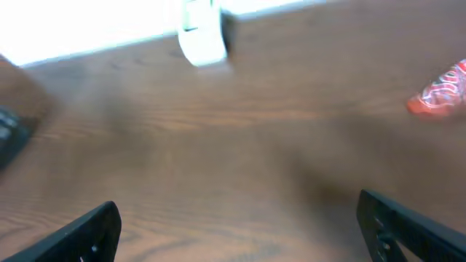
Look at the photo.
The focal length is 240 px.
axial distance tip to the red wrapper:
20.3 cm
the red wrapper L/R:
Right
